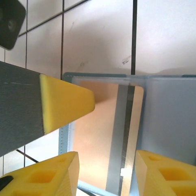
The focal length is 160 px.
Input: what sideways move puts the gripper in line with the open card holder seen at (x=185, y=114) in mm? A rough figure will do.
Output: 52 mm right
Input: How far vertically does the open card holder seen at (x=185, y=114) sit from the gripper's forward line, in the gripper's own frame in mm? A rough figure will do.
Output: 17 mm up
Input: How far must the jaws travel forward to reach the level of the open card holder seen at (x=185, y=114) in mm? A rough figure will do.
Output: 22 mm
